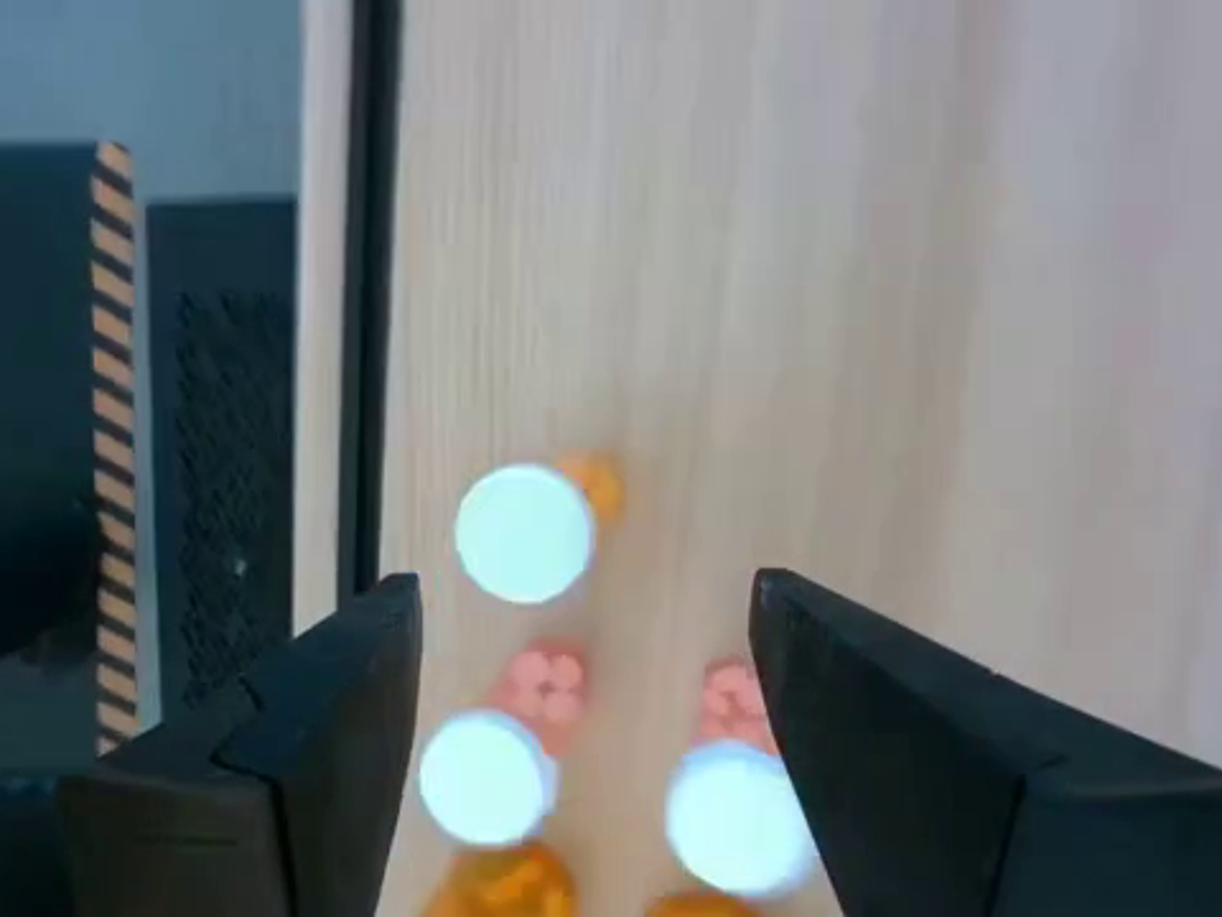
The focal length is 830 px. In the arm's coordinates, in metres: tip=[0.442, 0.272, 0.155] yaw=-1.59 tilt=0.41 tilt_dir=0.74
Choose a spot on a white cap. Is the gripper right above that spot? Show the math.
White cap: pixel (528, 523)
Spot straight below the gripper: (670, 520)
Offset right in the picture ≈ -0.021 m
Offset up in the picture ≈ 0.006 m
Picture right, in the arm's axes = (cos(yaw), sin(yaw)) = (cos(-1.59), sin(-1.59)) = (-0.019, -1.000)
Picture up, in the arm's axes = (-sin(yaw), cos(yaw)) = (1.000, -0.019)
Move = offset right × picture right + offset up × picture up = -0.021 × (-0.019, -1.000) + 0.006 × (1.000, -0.019) = (0.006, 0.021) m
Goal = tip + move = (0.442, 0.272) + (0.006, 0.021) = (0.448, 0.293) m
Distance to move = √(0.006² + 0.021²) = 0.022 m
Lined up (within 0.02 m)? 0.022 ≥ 0.02, so no
